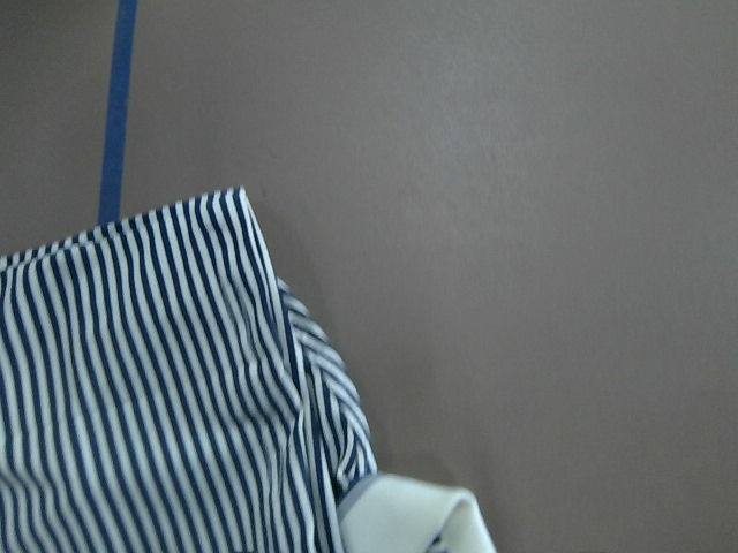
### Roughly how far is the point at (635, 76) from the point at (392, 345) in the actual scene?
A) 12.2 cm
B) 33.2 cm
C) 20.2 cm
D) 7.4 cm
C

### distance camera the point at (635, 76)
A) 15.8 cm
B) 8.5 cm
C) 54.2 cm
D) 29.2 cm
D

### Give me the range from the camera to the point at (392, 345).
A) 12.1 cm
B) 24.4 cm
B

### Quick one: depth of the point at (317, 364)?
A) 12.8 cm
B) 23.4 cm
B

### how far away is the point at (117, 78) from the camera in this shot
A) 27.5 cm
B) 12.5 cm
A

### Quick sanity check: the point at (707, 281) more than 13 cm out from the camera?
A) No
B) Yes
B

